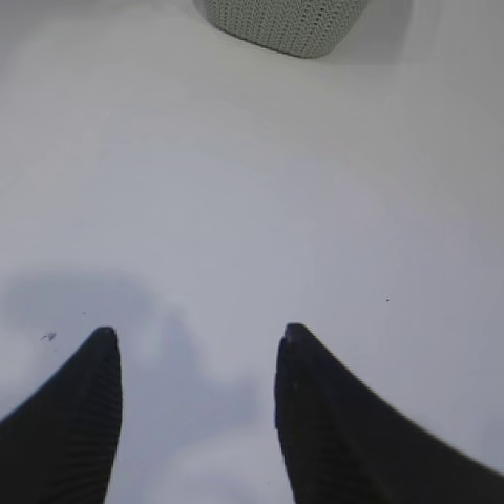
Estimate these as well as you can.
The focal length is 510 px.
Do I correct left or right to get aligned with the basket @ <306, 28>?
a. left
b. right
b. right
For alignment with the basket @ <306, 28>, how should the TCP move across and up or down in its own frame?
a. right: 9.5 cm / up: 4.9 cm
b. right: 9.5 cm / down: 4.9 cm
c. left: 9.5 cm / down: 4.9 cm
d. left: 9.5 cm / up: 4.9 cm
a. right: 9.5 cm / up: 4.9 cm
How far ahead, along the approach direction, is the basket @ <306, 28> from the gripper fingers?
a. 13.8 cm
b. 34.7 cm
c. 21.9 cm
b. 34.7 cm
